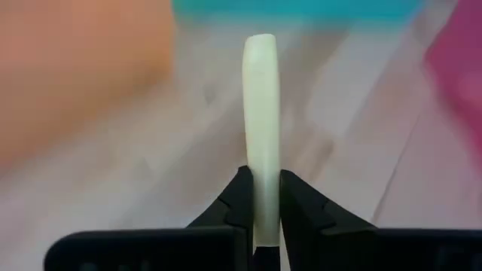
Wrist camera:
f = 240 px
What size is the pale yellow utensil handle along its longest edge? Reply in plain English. Somewhere around 8.5 cm.
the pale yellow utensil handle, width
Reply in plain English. About 1.3 cm, judging by the image.
